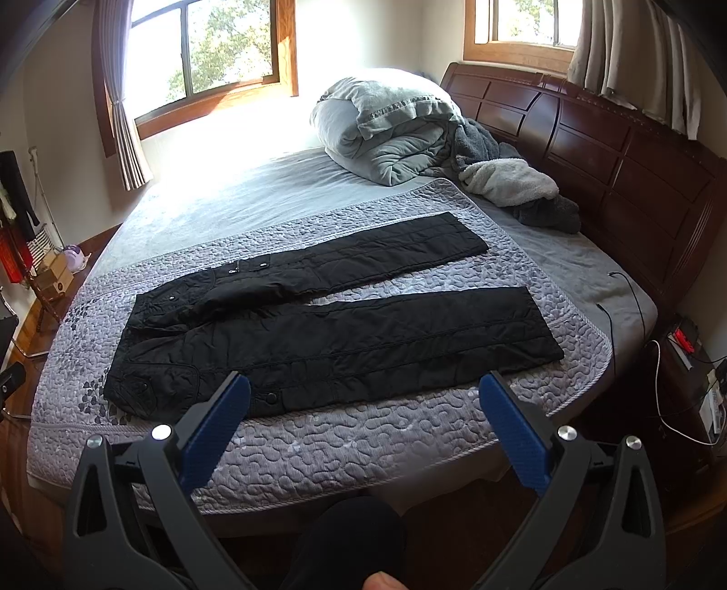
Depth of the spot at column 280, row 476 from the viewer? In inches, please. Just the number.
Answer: 13.2
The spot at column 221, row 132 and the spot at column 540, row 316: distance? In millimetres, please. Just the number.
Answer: 2284
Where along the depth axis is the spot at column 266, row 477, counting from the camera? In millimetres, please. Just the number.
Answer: 332
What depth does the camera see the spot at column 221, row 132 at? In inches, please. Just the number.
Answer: 65.1
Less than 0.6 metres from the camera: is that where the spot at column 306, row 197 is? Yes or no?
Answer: no
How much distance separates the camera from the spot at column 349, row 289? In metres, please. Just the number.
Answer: 0.598
